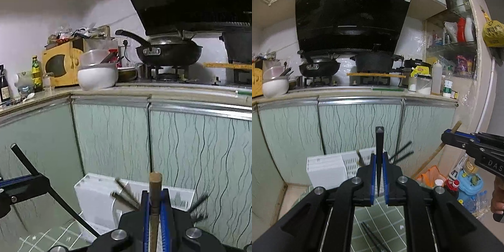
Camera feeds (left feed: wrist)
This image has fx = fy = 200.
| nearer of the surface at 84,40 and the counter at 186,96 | The counter at 186,96 |
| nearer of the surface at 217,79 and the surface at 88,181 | The surface at 88,181 |
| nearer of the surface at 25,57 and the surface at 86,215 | The surface at 86,215 |
